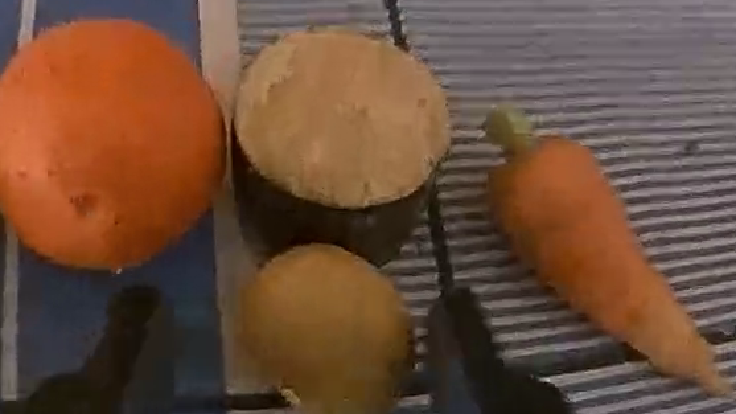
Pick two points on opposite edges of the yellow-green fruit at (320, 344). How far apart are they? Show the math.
True span ≈ 2.3 cm
Edges: (279, 386), (386, 279)
Span in pixels = √((386 - 279)² + (386 - 279)²) = 151 px
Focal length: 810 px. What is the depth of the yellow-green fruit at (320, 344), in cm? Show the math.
Depth = focal length · true span / span in pixels = 810 · 2.3 / 151 = 12.3 cm
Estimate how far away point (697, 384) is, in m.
0.132
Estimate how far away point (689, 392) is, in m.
0.132
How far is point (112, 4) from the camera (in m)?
0.164
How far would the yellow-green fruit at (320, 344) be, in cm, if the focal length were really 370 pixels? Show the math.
Depth = focal length · true span / span in pixels = 370 · 2.3 / 151 = 5.6 cm
